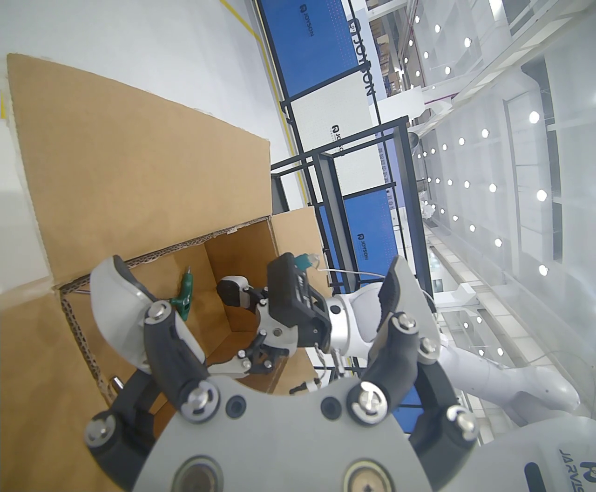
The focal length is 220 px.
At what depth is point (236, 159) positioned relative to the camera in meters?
0.260

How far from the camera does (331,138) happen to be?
2.803m

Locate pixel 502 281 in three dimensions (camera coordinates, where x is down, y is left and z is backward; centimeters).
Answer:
(67.0, -468.8, -454.2)

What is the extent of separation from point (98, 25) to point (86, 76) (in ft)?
4.608

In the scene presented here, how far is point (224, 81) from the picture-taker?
5.815 feet

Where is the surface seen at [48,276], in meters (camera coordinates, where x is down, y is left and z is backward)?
(0.014, 0.122, -0.107)

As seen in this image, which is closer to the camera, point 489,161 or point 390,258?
point 390,258

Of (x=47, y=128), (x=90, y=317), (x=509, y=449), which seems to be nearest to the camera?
(x=47, y=128)

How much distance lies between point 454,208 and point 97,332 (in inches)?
275.31

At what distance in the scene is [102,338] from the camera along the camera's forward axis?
25.4 centimetres

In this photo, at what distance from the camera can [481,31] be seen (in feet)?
11.427

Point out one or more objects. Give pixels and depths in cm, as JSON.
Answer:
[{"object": "green handle", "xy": [185, 294], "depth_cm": 36.2}]

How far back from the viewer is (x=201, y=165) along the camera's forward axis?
0.208 metres

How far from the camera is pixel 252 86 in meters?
2.226

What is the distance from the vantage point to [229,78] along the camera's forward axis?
1.844 meters

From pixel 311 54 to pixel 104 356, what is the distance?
3.437 meters

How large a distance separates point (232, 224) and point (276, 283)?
9.6 centimetres

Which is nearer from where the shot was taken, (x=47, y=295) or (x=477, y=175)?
(x=47, y=295)
